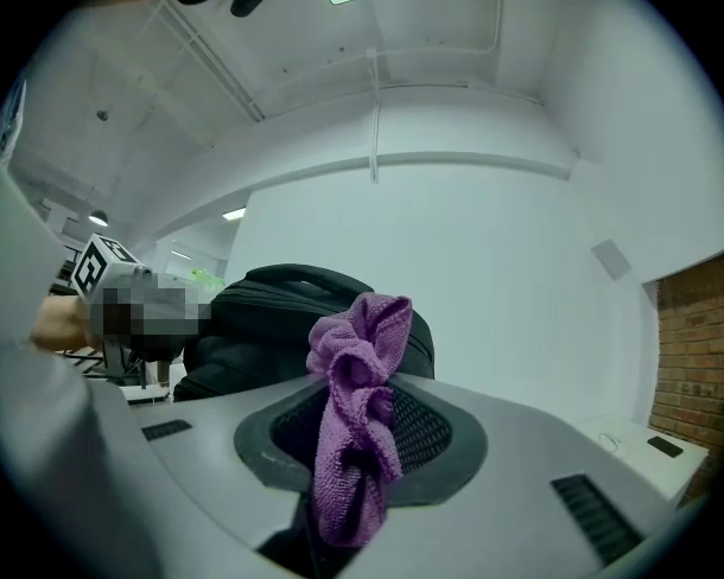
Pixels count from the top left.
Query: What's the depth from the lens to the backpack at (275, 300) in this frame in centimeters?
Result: 14.9 cm.
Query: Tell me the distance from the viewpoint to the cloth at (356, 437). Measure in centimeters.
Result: 8.3 cm.
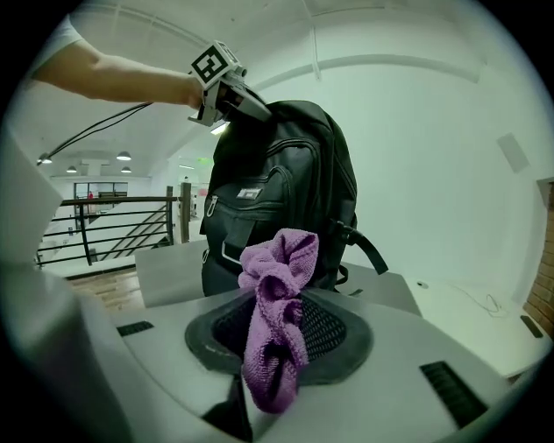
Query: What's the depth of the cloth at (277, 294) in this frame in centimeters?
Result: 9.4 cm.
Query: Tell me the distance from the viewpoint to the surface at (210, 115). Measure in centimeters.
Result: 21.9 cm.
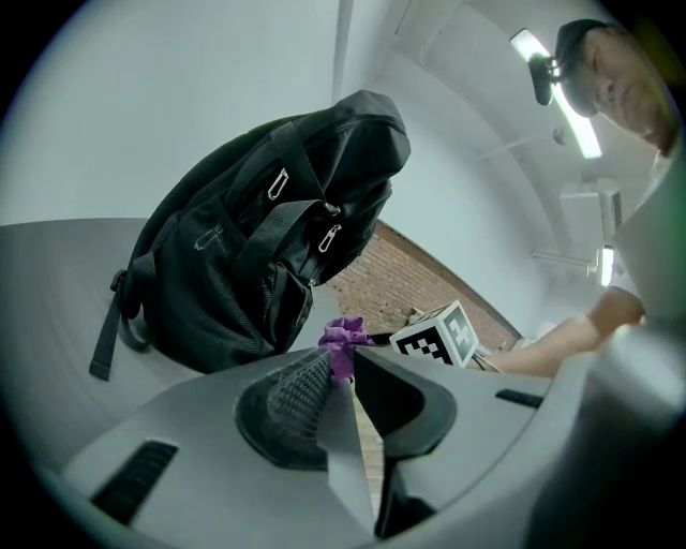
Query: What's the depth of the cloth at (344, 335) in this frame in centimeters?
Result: 27.3 cm.
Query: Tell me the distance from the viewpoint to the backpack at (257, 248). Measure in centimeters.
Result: 10.8 cm.
